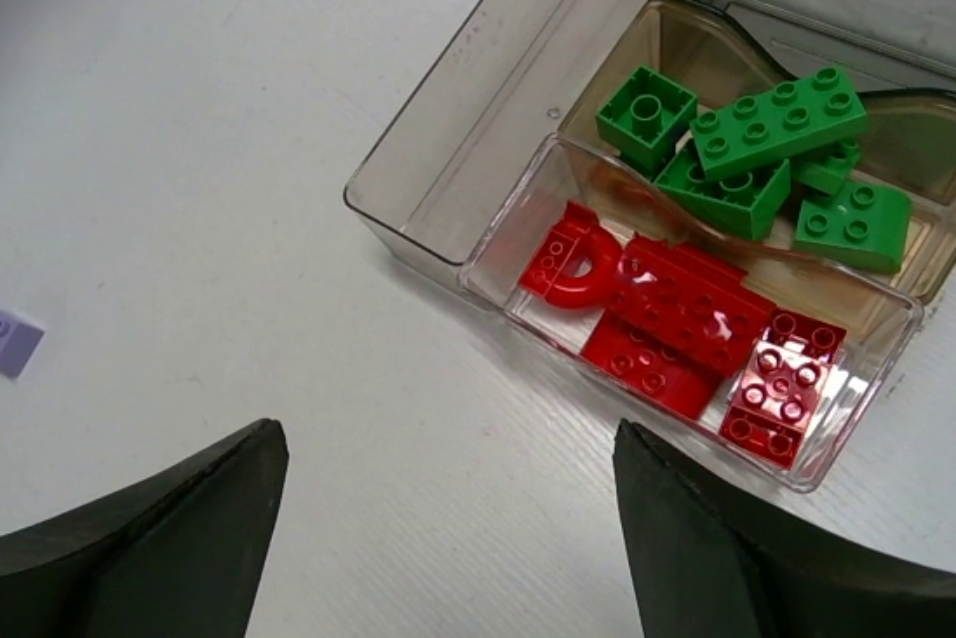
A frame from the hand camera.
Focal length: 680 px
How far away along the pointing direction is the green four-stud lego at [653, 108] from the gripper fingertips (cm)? 19.9 cm ahead.
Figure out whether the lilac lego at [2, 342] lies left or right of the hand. Easy: left.
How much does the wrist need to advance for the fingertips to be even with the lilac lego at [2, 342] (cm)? Close to 18.2 cm.
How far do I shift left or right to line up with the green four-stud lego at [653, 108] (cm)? My estimate is 8.4 cm right.
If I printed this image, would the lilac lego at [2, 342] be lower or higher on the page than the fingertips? The lilac lego at [2, 342] is higher in the image.
